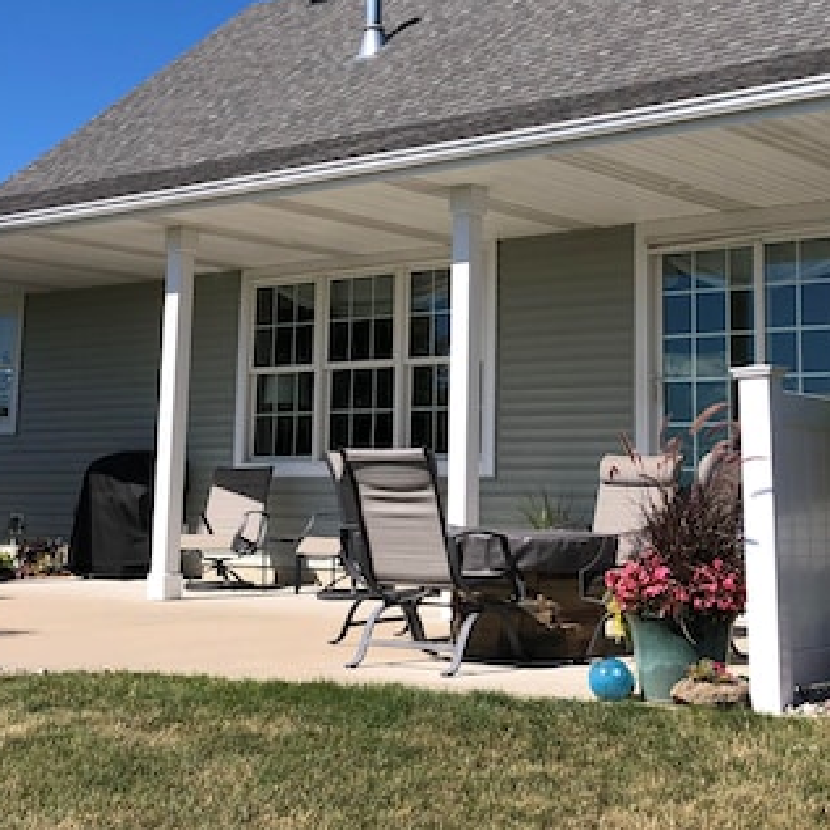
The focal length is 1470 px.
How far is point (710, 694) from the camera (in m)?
5.861
